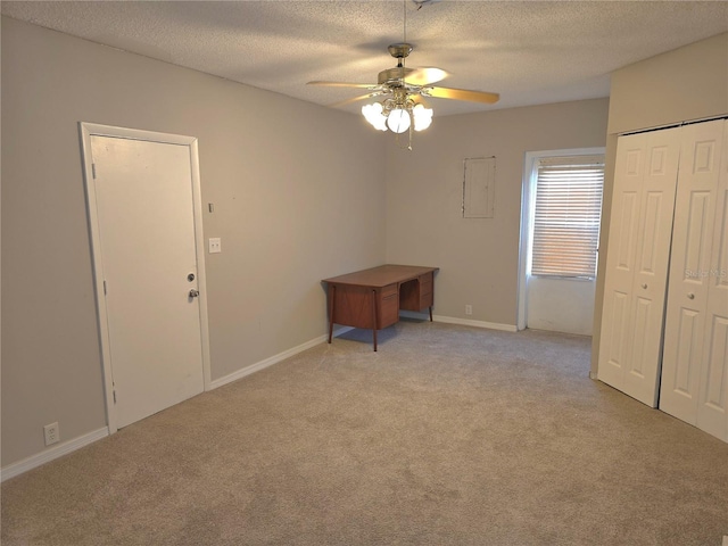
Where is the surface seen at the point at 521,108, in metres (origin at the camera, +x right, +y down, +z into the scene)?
(1.72, -1.79, 4.95)

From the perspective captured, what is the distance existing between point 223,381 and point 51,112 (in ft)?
7.55

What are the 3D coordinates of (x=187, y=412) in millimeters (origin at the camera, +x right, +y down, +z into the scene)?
(-1308, 1030, 3355)

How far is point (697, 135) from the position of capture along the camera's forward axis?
2.95 m

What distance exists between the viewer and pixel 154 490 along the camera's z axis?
2455 millimetres

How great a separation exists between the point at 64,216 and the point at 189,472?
65.9 inches

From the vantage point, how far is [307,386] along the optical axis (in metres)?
3.82

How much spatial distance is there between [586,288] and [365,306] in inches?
98.8

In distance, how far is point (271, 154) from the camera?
4105 millimetres

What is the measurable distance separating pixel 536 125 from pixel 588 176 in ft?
2.60

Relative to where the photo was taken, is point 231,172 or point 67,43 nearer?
point 67,43

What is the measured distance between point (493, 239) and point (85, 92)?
4166 millimetres

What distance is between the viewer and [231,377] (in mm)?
3916

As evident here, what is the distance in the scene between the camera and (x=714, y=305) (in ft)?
9.48

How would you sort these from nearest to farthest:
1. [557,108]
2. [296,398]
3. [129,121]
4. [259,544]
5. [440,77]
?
[259,544] → [440,77] → [129,121] → [296,398] → [557,108]

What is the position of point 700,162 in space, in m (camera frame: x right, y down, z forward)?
(2.18, -0.72, 2.95)

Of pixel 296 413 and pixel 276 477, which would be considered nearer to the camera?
pixel 276 477

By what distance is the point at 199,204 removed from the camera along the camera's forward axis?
349 centimetres

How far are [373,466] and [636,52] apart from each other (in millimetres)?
3214

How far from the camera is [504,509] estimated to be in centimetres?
228

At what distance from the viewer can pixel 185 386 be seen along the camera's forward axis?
355 cm

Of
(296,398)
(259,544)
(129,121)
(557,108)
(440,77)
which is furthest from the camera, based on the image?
(557,108)
